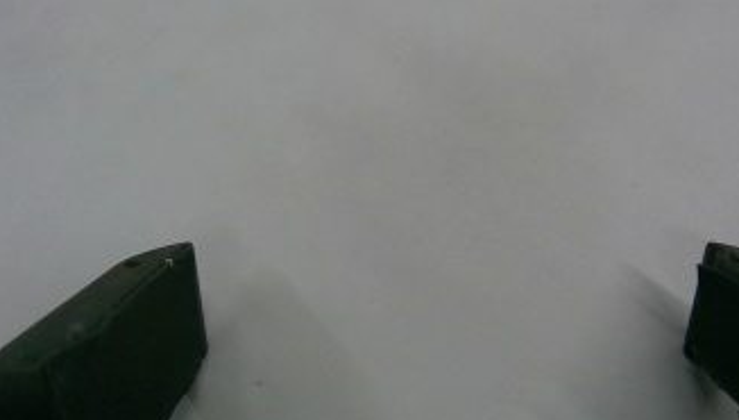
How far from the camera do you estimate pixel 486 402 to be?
8.9 cm

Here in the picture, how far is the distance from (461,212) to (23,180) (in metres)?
0.101

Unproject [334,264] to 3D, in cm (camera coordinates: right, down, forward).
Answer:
(-0.7, 1.1, 10.4)

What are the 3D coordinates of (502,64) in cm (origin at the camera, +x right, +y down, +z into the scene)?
(3.5, -3.8, 12.8)

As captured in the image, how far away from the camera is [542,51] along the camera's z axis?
12.9cm

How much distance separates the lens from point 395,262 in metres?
0.103

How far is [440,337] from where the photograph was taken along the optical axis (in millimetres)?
95

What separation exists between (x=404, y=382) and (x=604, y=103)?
0.084 meters

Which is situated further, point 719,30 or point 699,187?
point 719,30

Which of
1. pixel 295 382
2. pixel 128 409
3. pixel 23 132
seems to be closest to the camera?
pixel 128 409

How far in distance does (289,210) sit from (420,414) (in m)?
0.051

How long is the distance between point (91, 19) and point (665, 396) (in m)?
0.168

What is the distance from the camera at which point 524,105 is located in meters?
0.121

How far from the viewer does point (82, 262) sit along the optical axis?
108 mm

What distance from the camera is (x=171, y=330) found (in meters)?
0.076

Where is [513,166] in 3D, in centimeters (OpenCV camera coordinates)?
(3.3, -1.0, 11.3)

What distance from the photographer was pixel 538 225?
0.105 m

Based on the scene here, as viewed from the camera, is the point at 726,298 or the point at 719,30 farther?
the point at 719,30

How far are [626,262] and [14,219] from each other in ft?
0.438

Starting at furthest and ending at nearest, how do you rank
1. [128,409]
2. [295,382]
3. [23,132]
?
1. [23,132]
2. [295,382]
3. [128,409]

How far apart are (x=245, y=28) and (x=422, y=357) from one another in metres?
0.100

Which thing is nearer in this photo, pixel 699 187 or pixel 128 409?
pixel 128 409

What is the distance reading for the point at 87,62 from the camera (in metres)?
0.136
